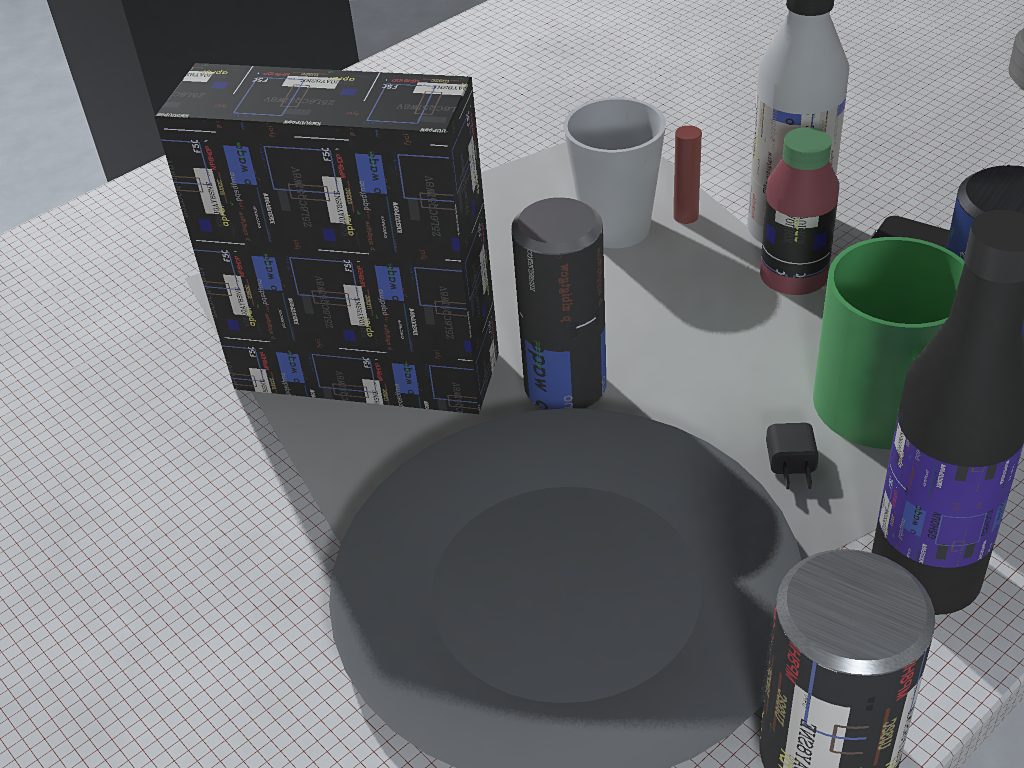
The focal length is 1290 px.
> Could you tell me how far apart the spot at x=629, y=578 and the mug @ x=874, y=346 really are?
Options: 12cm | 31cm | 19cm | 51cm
19cm
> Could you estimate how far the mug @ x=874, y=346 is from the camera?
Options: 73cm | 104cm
73cm
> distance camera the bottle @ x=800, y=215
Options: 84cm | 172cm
84cm
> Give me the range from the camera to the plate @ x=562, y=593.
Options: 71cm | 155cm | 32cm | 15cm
71cm
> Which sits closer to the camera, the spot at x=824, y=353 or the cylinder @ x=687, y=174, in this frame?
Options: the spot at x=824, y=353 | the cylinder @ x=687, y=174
the spot at x=824, y=353
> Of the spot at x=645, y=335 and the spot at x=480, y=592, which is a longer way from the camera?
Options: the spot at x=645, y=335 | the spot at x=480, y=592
the spot at x=645, y=335
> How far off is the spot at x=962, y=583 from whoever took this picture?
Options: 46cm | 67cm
67cm
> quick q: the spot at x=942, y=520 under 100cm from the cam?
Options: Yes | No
Yes
